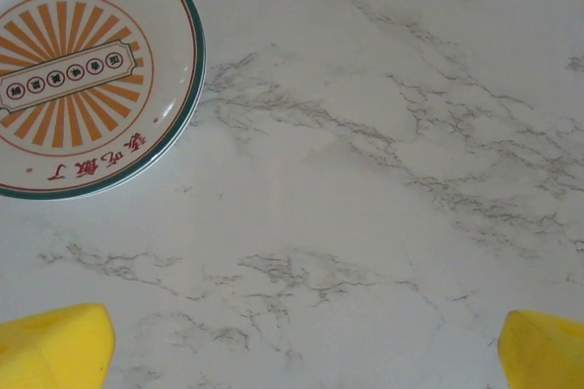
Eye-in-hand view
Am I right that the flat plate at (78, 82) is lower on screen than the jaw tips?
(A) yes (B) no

B

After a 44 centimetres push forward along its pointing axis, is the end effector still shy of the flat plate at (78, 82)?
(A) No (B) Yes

A

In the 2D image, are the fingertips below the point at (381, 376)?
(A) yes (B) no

B

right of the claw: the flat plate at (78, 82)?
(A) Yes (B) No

B

